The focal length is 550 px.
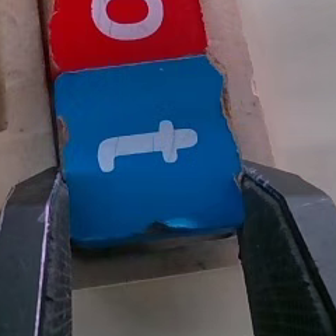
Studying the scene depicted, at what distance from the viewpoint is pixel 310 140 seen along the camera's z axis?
0.118 m

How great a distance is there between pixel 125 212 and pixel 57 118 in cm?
2.1

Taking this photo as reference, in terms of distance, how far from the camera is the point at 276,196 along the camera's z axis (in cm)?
8.4

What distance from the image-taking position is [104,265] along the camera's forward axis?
100 millimetres

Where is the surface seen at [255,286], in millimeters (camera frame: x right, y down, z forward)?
(14, 19, 90)

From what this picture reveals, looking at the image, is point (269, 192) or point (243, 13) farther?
point (243, 13)

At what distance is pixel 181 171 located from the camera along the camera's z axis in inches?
3.74

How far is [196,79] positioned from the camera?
100mm

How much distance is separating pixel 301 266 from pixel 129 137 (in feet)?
0.126

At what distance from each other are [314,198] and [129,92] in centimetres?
3.7

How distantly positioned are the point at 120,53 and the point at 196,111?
18 mm

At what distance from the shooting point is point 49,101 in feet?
0.345

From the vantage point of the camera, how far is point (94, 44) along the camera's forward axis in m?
0.101

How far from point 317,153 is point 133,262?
1.77 inches

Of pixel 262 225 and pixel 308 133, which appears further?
pixel 308 133

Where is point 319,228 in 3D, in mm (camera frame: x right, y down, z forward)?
(19, 8, 74)

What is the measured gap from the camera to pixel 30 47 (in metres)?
0.107

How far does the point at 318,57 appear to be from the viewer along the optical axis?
0.122 meters

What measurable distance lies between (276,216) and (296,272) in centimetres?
1.0

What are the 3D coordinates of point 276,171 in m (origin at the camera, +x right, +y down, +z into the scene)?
(0.018, 0.001, 0.096)

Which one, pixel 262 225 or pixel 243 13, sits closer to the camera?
pixel 262 225
